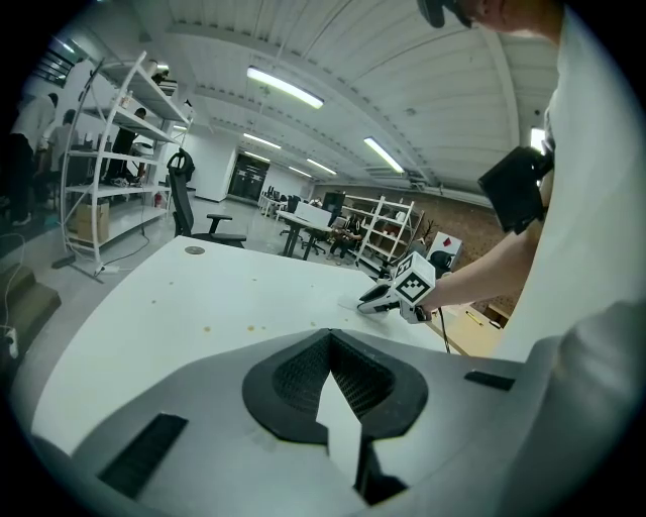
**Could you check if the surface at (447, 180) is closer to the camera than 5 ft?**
No.

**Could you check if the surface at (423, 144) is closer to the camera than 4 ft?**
No.

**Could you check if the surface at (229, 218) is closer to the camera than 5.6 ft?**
Yes.

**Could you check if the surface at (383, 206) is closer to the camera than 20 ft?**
Yes.

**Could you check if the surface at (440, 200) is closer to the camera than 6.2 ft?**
No.

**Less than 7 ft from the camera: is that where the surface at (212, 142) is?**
No.

